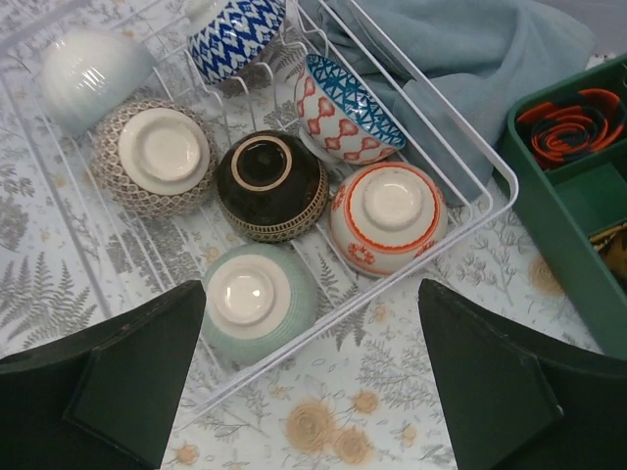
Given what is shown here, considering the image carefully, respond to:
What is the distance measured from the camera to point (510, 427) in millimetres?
79

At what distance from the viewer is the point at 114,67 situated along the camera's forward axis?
34.5 centimetres

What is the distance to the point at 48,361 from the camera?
71 mm

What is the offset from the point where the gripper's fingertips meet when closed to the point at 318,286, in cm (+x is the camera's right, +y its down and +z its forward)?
(0.6, 2.7, 23.3)

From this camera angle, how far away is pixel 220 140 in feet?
1.451

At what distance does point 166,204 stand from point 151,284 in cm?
10.8

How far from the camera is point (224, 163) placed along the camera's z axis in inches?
13.86

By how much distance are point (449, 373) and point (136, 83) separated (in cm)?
37.0

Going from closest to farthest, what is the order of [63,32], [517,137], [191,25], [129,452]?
1. [129,452]
2. [517,137]
3. [191,25]
4. [63,32]

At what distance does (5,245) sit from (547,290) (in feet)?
1.906

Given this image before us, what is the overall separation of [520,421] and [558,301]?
33.3cm

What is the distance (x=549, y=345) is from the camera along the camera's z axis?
0.273 feet

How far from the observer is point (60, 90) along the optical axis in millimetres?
342

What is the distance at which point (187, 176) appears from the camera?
332mm

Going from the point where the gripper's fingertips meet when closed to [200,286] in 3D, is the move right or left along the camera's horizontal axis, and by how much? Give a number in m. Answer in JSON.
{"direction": "left", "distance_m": 0.042}

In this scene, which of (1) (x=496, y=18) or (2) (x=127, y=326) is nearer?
(2) (x=127, y=326)

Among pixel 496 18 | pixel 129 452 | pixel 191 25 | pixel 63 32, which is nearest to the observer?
pixel 129 452

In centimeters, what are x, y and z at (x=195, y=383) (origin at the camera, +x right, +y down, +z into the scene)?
(-11.5, 14.0, 37.1)

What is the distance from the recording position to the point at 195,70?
1.555 feet

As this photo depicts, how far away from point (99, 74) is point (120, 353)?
342 mm

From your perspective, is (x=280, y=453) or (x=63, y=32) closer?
(x=280, y=453)

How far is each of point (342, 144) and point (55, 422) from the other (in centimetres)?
28.2

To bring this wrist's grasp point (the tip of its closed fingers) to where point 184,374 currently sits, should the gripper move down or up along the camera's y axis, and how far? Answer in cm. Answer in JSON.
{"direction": "down", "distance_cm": 2.6}

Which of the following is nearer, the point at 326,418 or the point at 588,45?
the point at 326,418

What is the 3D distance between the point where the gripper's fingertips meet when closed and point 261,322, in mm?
167

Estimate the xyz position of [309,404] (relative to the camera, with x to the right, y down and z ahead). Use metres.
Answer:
(-0.004, 0.153, 0.354)

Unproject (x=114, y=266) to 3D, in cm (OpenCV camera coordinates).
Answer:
(-21.7, 3.0, 41.5)
